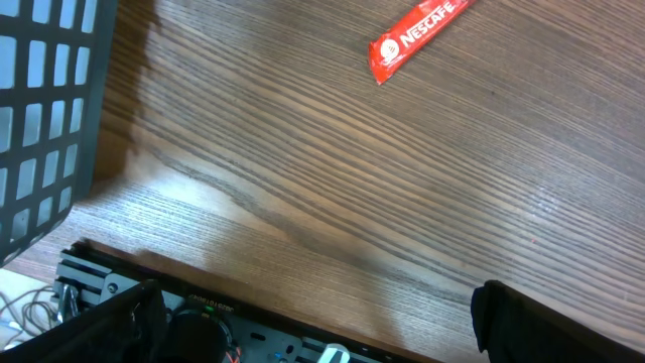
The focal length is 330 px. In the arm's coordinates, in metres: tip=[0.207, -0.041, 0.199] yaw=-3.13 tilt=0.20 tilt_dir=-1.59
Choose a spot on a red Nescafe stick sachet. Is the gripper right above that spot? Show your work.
Red Nescafe stick sachet: at (415, 21)
Going straight down, the gripper lands at: (321, 159)
Offset right in the picture: about 0.075 m
Offset up in the picture: about 0.117 m
Picture right, in the arm's axes = (cos(yaw), sin(yaw)) = (cos(-3.13), sin(-3.13)) = (-1.000, -0.012)
Picture up, in the arm's axes = (-sin(yaw), cos(yaw)) = (0.012, -1.000)
Move = offset right * picture right + offset up * picture up = 0.075 * (-1.000, -0.012) + 0.117 * (0.012, -1.000) = (-0.074, -0.118) m
Goal = tip + move = (0.207, -0.041) + (-0.074, -0.118) = (0.133, -0.159) m
Distance to move = sqrt((-0.074)^2 + (-0.118)^2) = 0.139 m
Lined up (within 0.02 m)? 0.139 >= 0.02, so no
